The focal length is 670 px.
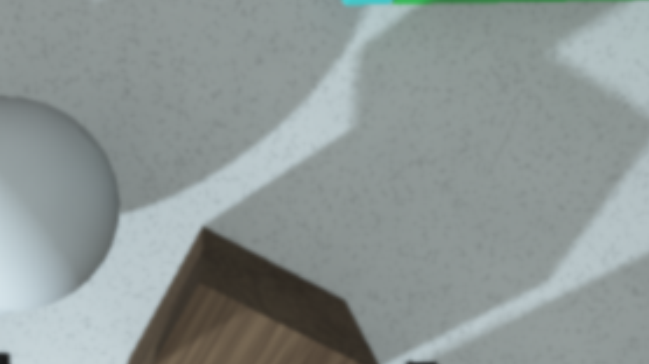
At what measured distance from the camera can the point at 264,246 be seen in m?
0.170

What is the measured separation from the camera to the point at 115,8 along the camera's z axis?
15.3 cm

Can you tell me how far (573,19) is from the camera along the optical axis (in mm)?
171

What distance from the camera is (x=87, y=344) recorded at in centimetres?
16.7

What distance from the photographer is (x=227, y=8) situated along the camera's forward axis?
0.157 m

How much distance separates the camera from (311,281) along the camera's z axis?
0.174 meters
